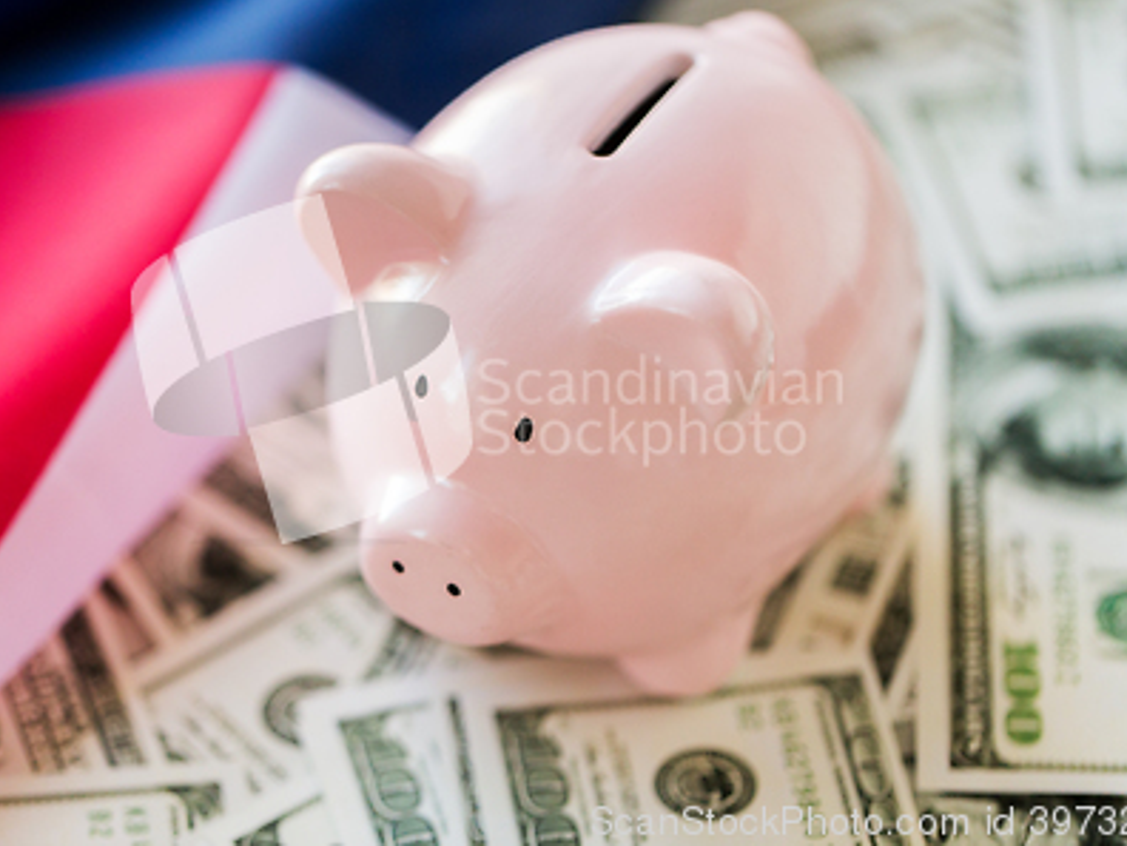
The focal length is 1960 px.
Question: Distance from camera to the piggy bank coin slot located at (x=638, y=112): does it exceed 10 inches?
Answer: Yes.

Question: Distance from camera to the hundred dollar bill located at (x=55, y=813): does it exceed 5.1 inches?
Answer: Yes.

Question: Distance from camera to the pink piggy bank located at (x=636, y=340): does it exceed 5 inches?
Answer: Yes.

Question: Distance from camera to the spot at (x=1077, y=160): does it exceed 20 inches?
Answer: No.

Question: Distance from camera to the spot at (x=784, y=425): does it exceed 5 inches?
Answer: Yes.

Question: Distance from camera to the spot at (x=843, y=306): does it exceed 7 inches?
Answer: Yes.

